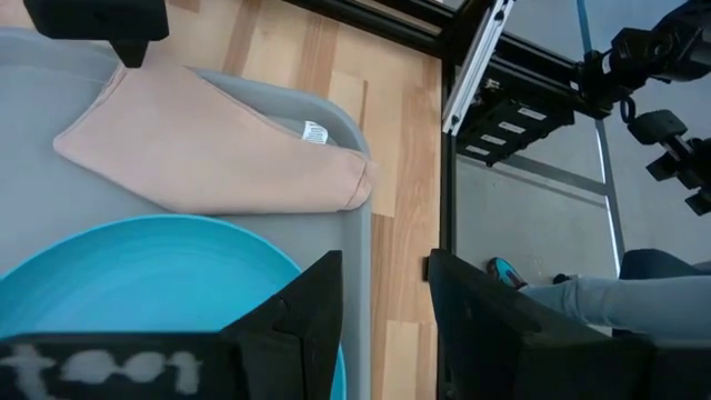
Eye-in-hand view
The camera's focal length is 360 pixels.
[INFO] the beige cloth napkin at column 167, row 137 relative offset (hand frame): Left: 17.7 centimetres / up: 0.3 centimetres / forward: 21.5 centimetres
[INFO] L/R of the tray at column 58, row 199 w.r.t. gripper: Left
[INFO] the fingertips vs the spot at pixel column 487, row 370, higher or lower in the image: Higher
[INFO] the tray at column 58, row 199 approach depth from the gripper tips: 15.8 centimetres
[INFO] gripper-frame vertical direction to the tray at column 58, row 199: Down
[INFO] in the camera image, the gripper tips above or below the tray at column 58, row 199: Below
